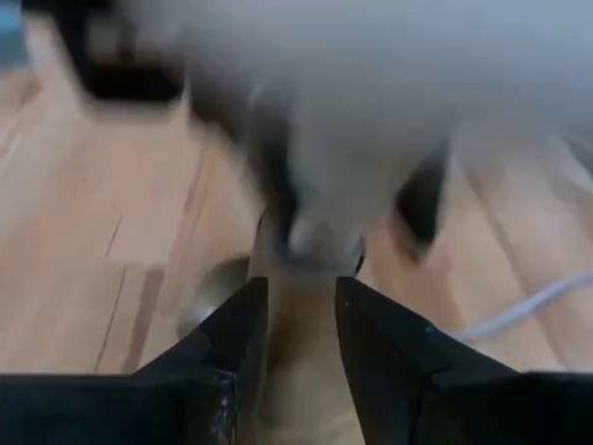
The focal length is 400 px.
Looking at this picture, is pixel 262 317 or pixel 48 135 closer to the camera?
pixel 262 317

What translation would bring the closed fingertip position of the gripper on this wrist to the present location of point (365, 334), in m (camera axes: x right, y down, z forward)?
(0.011, 0.003, -0.026)

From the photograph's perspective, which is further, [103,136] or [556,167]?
[556,167]

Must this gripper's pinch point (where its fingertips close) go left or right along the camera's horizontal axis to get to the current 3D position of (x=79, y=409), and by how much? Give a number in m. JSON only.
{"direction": "left", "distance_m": 0.022}

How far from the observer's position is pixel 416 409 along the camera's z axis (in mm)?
63

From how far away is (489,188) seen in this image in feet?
1.127

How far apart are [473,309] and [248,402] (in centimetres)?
20.9

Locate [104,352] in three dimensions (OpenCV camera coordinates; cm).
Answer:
(-8.7, 5.9, 17.5)

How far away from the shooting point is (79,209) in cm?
23.2

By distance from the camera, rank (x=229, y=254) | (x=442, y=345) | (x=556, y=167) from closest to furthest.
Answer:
1. (x=442, y=345)
2. (x=229, y=254)
3. (x=556, y=167)

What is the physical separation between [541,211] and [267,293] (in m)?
0.315

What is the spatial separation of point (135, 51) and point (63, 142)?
0.171 metres

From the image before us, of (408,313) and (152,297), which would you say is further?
(152,297)

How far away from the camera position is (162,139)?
0.300 m

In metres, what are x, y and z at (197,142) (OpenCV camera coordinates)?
(-0.077, -0.061, 0.305)

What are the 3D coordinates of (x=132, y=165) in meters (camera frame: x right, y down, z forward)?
(-0.114, -0.040, 0.271)

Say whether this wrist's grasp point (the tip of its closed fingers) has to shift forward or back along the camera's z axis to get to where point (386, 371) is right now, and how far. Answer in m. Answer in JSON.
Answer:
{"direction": "back", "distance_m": 0.035}

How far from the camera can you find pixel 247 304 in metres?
0.083

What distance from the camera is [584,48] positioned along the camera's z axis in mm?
68

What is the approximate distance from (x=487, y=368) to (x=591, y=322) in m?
0.251

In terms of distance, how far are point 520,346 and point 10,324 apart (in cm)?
26.4

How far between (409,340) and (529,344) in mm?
203

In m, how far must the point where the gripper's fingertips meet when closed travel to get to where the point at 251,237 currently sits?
0.139

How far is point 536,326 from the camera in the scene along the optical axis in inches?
9.59

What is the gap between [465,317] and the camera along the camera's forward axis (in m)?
0.237

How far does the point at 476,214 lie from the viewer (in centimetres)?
31.3

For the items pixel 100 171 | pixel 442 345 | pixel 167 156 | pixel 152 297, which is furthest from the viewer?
pixel 167 156
